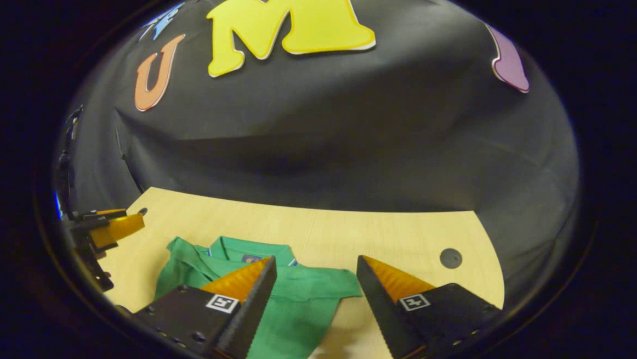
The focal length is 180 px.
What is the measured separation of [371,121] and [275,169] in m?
0.228

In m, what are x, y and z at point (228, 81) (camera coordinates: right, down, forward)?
(-0.175, -0.223, 0.262)

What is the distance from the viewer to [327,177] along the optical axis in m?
0.358

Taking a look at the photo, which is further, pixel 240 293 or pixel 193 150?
pixel 193 150

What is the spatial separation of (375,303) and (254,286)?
7.9 centimetres

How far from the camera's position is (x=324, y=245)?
0.951 ft

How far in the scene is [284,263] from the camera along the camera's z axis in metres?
0.247

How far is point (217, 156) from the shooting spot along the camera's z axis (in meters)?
0.386

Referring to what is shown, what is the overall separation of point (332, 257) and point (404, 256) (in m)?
0.129

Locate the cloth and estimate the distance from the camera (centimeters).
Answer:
[291, 307], 17.8 centimeters

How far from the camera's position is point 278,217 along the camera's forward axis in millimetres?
354

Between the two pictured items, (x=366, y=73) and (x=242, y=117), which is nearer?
(x=366, y=73)

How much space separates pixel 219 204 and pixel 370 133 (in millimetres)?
390

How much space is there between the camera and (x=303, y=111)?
0.914ft

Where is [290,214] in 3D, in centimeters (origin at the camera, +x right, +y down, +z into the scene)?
(-5.9, 8.4, 36.3)

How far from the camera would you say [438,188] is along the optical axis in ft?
1.009

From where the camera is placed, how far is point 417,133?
257 mm

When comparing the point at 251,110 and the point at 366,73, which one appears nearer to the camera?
the point at 366,73
